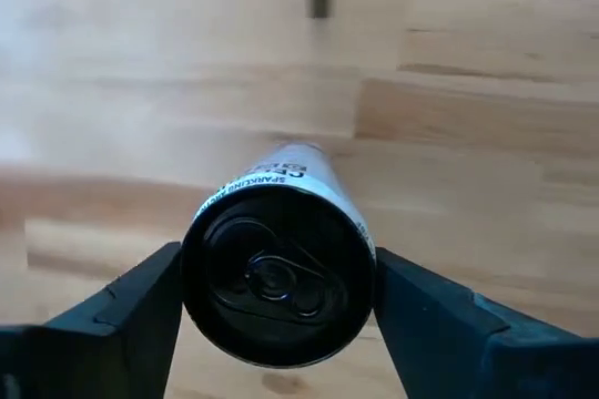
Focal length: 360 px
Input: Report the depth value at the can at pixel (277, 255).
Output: about 95 millimeters
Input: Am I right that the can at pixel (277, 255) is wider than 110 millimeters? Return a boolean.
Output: false
